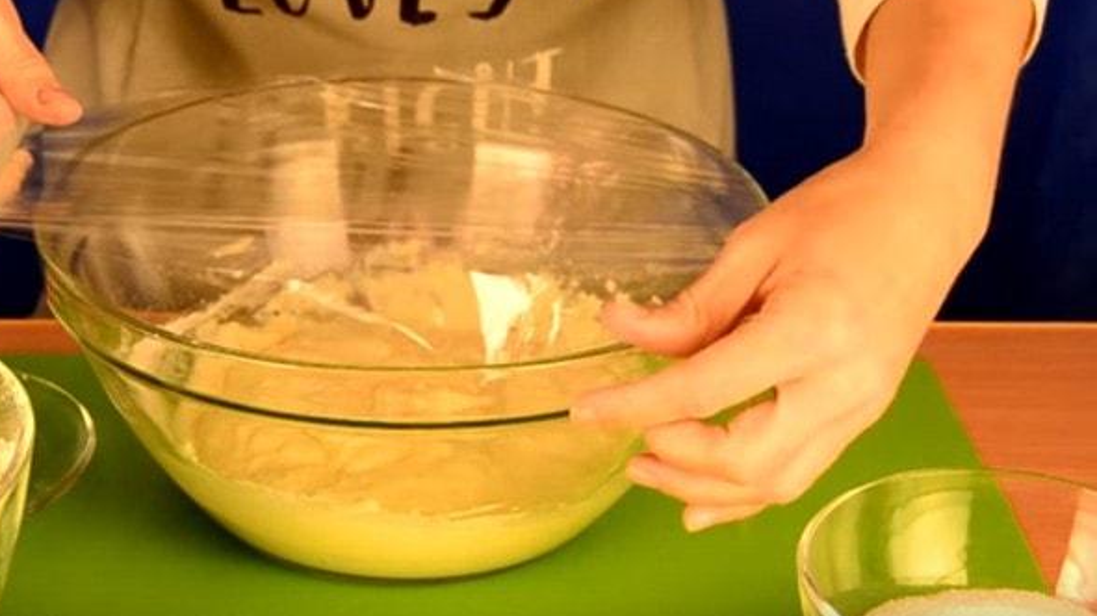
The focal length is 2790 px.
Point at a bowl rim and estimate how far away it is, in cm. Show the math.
Pixel: (322, 82)
Edges: (38, 232), (761, 188)
Size in pixels = √((761 - 38)² + (232 - 188)²) = 724 px
True size ≈ 28.1 cm
Distance from the camera = focal length · true size / size in pixels = 2790 · 28.1 / 724 = 108.3 cm
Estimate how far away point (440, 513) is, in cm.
94.0
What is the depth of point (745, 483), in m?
0.86
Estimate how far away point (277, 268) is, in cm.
105.8
